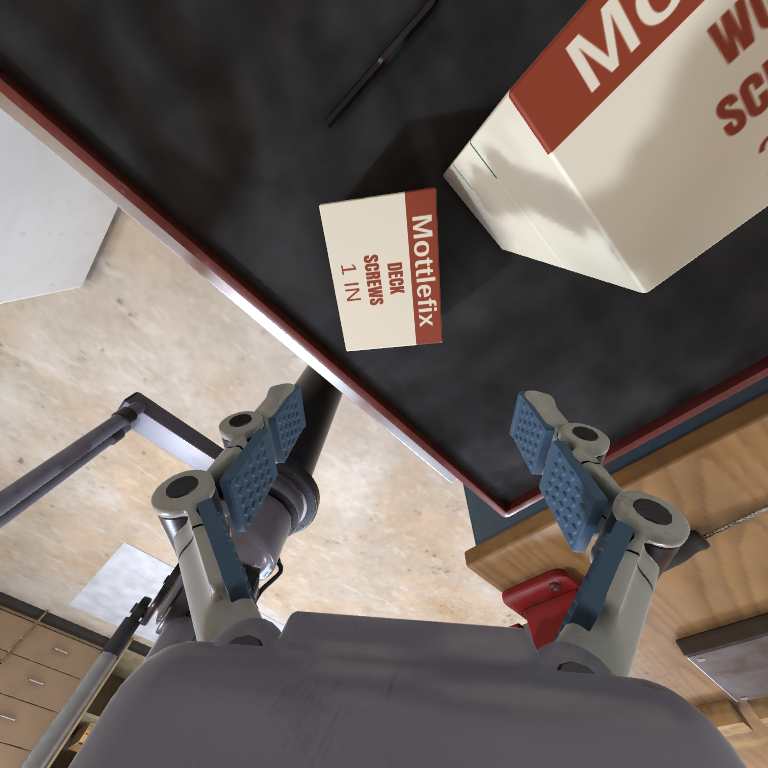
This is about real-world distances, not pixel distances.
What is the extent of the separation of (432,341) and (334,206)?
4.15 inches

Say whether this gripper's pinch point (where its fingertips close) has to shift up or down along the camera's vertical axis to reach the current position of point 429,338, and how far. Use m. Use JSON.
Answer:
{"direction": "up", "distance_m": 0.046}

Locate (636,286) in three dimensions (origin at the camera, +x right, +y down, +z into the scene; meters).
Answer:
(0.078, -0.030, 0.097)

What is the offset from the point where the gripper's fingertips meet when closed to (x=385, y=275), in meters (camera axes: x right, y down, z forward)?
(-0.009, -0.084, 0.065)

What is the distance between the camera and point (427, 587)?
2.071m

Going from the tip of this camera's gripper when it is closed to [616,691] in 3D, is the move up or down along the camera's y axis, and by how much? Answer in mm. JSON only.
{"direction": "down", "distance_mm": 24}

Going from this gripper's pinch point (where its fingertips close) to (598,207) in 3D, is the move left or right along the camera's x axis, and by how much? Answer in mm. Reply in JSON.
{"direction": "right", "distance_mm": 49}

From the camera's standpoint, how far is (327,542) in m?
1.925

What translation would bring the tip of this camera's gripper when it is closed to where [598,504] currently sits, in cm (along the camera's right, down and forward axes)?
(4.7, 1.8, -5.6)

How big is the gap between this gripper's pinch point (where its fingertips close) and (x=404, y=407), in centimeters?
17.6

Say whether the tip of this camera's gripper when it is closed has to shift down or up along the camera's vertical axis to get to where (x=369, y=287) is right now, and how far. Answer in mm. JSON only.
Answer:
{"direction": "up", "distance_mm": 78}

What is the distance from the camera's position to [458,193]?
222 millimetres

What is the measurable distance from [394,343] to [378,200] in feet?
0.294

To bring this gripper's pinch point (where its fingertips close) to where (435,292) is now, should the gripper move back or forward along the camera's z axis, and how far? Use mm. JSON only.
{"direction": "forward", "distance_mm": 68}

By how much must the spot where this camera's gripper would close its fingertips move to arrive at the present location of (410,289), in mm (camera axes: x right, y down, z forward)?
(8, -76, 68)

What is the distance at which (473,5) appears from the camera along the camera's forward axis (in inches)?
7.23

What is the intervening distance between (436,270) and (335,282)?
2.61 inches

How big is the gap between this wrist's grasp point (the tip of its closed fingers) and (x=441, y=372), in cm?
16.3

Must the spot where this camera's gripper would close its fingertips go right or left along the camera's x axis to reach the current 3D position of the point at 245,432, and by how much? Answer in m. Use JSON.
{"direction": "left", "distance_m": 0.058}

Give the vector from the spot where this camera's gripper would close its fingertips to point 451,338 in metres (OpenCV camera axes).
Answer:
(0.050, -0.054, 0.139)
